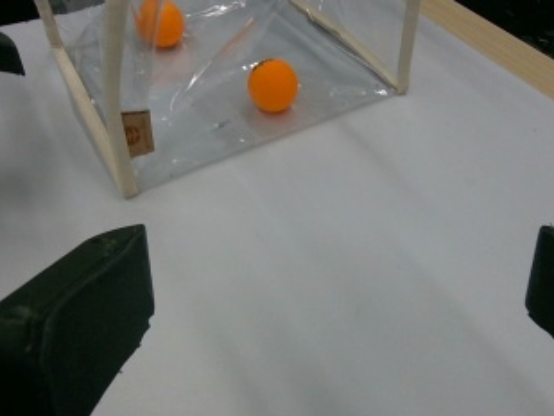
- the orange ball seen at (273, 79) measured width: 40 millimeters
